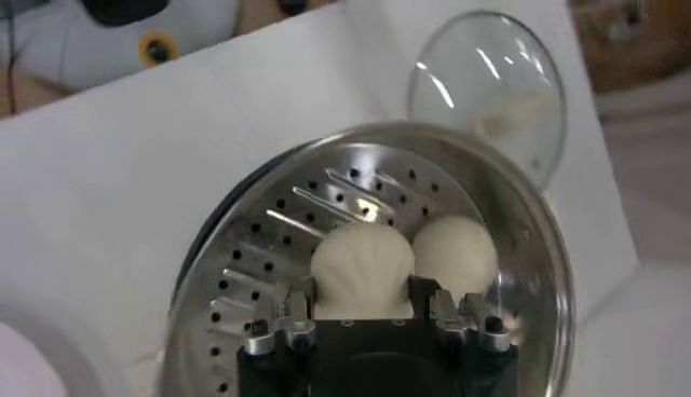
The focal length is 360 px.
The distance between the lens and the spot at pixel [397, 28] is 46.3 centimetres.
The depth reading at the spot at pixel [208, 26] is 82.8 centimetres.
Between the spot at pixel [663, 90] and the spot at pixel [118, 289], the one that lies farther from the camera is the spot at pixel [663, 90].
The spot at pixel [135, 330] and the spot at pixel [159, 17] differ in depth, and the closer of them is the spot at pixel [135, 330].
